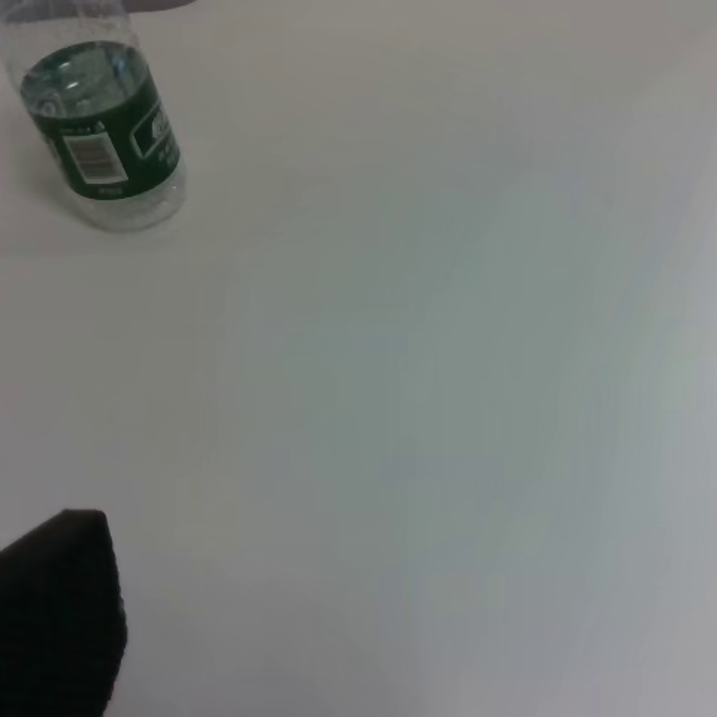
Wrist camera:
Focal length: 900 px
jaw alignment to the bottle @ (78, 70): Left by 7 inches and up by 2 inches.
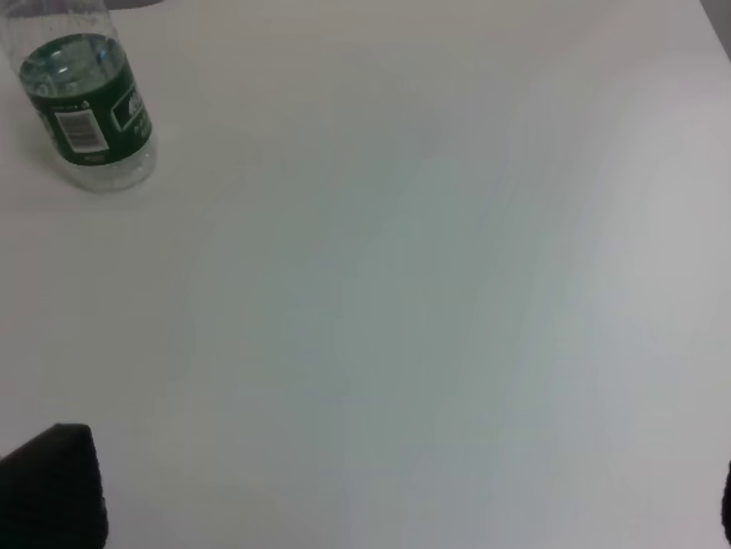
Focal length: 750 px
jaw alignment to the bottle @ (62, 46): Left by 7 inches and up by 2 inches.
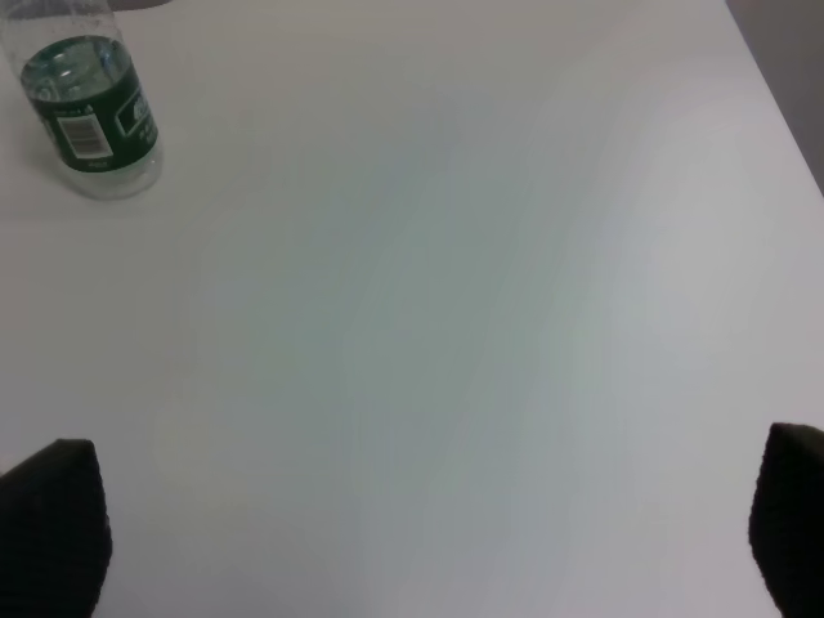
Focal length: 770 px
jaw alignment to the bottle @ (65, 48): Left by 7 inches and up by 2 inches.
